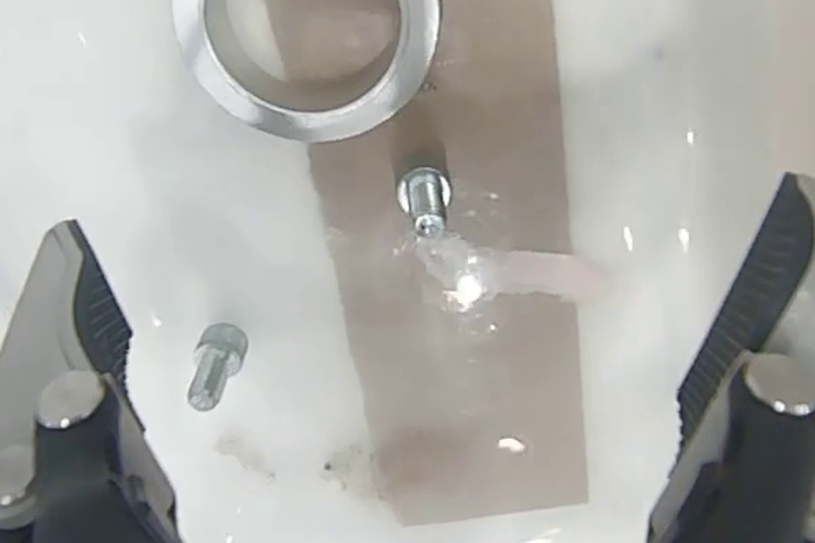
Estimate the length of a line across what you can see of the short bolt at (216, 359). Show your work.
Actual size ≈ 2.4 cm
Endpoints: (193, 407), (234, 325)
Size in the image = √((234 - 193)² + (407 - 325)²) = 92 px
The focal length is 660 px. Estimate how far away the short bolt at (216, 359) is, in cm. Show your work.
Distance from the camera = focal length × actual size / size in the image = 660 × 2.4 / 92 = 17.2 cm
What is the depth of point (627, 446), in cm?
20.3
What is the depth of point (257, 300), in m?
0.171
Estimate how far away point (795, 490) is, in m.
0.070
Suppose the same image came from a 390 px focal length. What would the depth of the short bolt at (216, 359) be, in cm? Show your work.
Distance from the camera = focal length × actual size / size in the image = 390 × 2.4 / 92 = 10.2 cm
